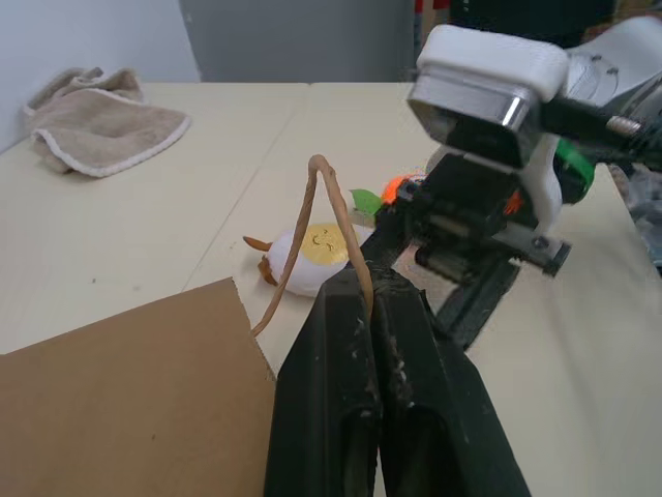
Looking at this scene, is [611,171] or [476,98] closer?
[476,98]

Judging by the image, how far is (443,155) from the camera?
177 millimetres

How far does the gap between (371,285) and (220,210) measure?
397mm

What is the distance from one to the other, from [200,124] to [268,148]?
0.495 ft

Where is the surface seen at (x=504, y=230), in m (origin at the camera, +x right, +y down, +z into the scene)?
(0.071, -0.009, 0.167)

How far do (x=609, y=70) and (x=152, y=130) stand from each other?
0.564 meters

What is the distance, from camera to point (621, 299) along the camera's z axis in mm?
317

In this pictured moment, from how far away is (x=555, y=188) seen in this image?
0.177 metres

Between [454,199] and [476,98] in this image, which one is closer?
[476,98]

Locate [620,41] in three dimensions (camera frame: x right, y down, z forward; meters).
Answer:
(0.153, -0.111, 0.215)

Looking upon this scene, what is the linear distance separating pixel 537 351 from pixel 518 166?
0.193 metres

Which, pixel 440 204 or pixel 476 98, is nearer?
pixel 476 98

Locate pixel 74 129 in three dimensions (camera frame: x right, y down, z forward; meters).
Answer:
(-0.355, -0.171, 0.569)

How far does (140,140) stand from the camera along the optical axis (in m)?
0.576

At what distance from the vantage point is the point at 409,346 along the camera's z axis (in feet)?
0.206

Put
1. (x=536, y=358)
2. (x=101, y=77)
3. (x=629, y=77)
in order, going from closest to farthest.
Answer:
(x=629, y=77), (x=536, y=358), (x=101, y=77)

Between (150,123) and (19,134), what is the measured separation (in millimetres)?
206

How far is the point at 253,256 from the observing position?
0.390 m

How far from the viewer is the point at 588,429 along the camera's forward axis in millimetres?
250

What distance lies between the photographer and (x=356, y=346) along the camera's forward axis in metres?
0.062

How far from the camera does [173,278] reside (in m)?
0.379

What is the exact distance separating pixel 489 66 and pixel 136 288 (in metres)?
0.349

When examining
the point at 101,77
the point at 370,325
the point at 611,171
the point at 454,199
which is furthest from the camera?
the point at 101,77
